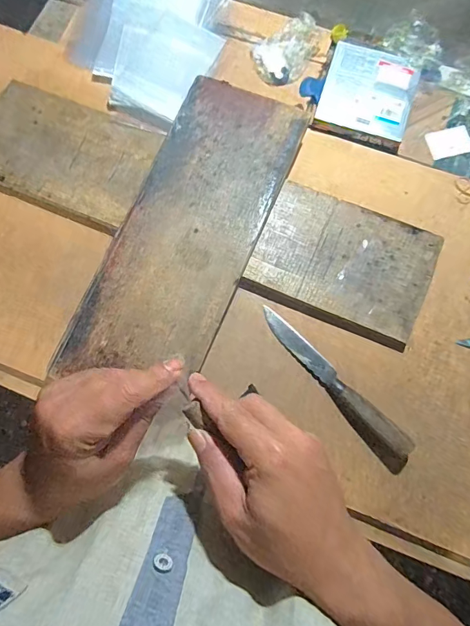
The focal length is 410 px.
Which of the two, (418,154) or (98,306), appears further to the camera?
(418,154)

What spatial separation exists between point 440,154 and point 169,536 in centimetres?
65.8

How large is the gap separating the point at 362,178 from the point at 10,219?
21.42 inches

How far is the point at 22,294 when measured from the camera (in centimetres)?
57.2

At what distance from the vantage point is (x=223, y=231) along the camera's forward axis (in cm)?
55.1

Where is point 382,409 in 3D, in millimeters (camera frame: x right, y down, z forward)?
(196, 128, 559)

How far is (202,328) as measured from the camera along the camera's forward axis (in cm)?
52.8

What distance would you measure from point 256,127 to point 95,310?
1.128 ft

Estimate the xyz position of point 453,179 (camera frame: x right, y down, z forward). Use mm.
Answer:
(334, -206, 638)

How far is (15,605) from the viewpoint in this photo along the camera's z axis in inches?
8.69

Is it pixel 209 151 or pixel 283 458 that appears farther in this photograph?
pixel 209 151

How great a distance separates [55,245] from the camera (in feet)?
1.93

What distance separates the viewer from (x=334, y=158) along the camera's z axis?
640 mm

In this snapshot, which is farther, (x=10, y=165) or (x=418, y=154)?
(x=418, y=154)

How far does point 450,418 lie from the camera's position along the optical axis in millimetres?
561

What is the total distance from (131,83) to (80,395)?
1.829 ft

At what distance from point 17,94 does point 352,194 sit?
21.43 inches

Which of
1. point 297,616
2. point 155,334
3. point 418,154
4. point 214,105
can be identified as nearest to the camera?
point 297,616

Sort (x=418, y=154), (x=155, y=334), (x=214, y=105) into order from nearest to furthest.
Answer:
(x=155, y=334) < (x=214, y=105) < (x=418, y=154)

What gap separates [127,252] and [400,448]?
0.43m

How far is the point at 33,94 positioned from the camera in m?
0.61

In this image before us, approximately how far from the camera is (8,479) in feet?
0.98

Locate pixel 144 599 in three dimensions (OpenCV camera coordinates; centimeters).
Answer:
(-5.4, 16.8, 24.0)
